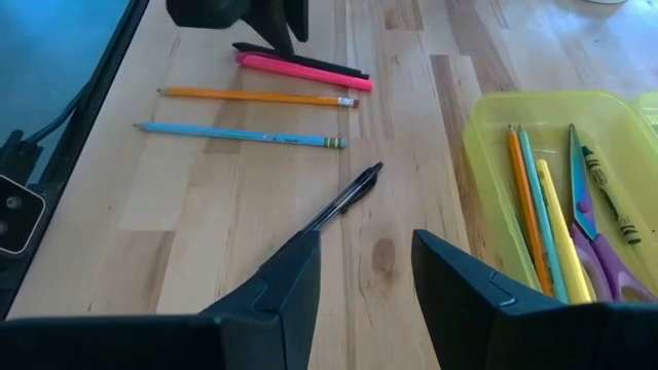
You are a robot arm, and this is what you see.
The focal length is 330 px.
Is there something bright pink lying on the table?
Yes, a bright pink pen or marker is lying on the table.
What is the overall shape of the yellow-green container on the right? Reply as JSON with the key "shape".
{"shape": "rectangular with rounded corners"}
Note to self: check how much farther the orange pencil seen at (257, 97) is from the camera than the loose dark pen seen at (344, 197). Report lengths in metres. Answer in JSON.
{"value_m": 0.050}
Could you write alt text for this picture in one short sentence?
Dark gripper fingers reach over a wooden table with writing tools and a yellow-green container.
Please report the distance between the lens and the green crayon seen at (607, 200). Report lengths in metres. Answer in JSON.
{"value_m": 0.269}
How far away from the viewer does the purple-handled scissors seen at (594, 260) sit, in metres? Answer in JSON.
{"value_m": 0.232}
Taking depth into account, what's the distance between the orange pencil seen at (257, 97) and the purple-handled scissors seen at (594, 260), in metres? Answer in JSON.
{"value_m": 0.299}
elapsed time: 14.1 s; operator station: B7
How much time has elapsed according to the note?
14.1 s
